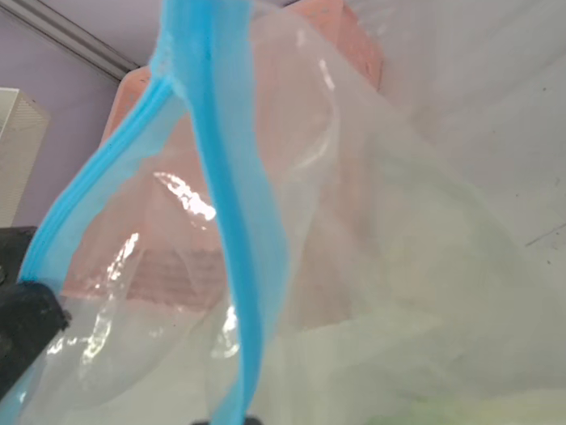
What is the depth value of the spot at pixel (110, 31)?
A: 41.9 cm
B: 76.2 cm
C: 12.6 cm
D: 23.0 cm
B
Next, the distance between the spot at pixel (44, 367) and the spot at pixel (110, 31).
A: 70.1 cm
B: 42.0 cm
A
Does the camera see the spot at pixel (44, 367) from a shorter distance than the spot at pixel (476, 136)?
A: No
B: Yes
B
